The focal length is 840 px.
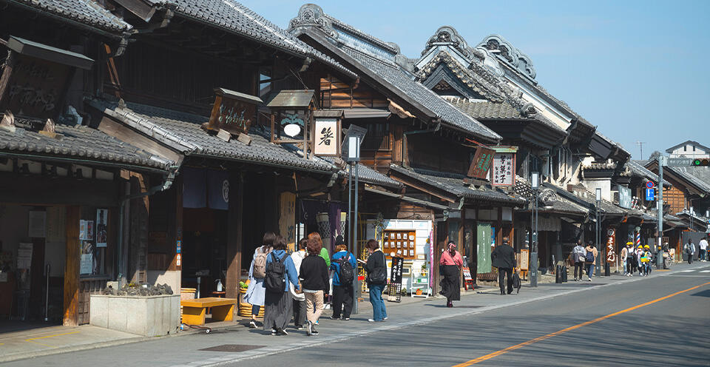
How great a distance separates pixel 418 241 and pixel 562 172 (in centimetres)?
2348

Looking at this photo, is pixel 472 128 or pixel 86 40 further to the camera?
pixel 472 128

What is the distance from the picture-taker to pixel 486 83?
4000 centimetres

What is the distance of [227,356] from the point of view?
1323cm

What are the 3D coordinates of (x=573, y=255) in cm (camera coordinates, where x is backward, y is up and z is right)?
(-3997, -342, 1036)

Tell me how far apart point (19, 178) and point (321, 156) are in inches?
382

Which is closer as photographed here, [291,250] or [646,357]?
[646,357]

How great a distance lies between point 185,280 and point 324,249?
12.5ft

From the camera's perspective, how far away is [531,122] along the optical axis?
3819 cm

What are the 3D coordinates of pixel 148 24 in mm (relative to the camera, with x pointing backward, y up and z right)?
(-17312, 3273, -4246)

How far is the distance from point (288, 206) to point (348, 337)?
6513 mm

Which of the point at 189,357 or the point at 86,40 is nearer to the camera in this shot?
the point at 189,357

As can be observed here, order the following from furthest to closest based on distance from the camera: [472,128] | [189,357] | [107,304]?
[472,128] → [107,304] → [189,357]

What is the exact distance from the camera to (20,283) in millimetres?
17328

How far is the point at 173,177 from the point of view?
15.8 meters

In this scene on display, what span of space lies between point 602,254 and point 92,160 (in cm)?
4614

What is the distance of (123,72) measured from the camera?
1786 centimetres

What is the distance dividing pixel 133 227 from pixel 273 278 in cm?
311

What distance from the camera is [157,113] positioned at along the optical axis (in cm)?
1842

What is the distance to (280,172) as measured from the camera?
2070cm

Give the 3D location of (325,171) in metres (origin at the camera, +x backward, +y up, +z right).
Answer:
(-21.05, 0.30, -0.73)

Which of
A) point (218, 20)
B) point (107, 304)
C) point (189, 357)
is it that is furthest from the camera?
point (218, 20)

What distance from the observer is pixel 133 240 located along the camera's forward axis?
17.0 meters
